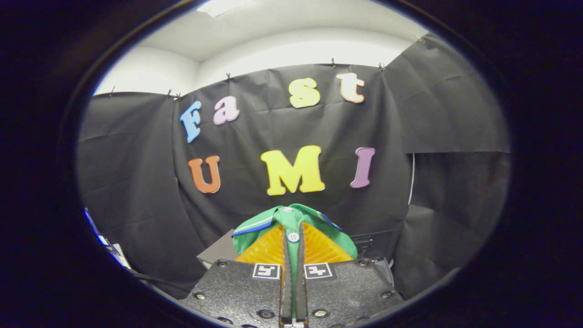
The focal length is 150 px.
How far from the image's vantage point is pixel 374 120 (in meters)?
0.782

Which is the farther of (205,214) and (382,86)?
(205,214)

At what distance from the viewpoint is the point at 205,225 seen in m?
0.995

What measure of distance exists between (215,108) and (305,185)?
2.957 ft

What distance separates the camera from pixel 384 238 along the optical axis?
0.825 m

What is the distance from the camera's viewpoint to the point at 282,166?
85.9 cm

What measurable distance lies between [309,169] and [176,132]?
121.8 cm

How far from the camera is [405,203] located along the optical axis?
741 millimetres

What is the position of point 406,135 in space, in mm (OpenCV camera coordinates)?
(679, -218, 691)

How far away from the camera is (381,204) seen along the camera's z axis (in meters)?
0.843

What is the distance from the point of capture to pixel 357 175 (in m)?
0.851

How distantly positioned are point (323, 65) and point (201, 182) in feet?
4.422

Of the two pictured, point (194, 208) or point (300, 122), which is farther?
point (194, 208)

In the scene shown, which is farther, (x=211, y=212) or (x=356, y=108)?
(x=211, y=212)

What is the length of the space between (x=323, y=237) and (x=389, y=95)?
41.65 inches

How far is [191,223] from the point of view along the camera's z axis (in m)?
0.941

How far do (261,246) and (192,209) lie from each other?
1.303 metres

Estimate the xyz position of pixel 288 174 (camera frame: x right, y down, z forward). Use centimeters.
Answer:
(-4.2, 5.9, 86.2)

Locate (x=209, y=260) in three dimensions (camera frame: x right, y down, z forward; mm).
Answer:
(-343, 430, 377)

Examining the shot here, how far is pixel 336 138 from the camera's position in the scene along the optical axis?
816 millimetres

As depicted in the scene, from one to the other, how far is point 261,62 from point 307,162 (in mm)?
1040
